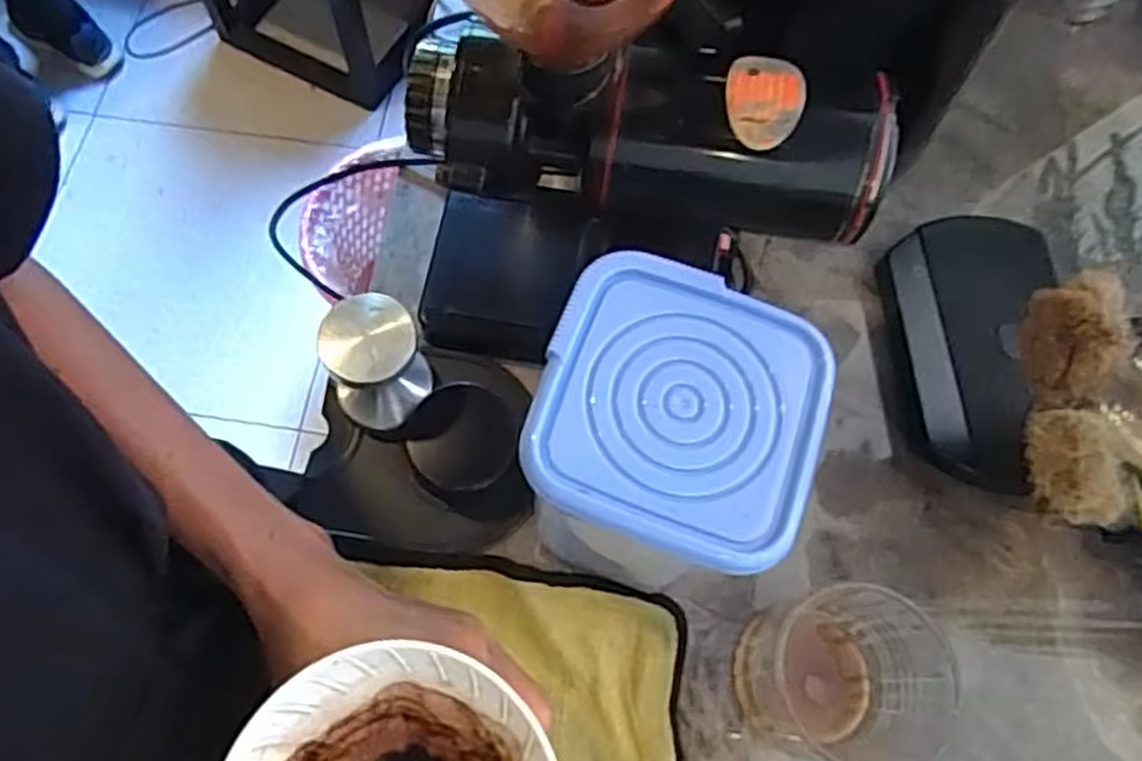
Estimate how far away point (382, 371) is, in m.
0.449
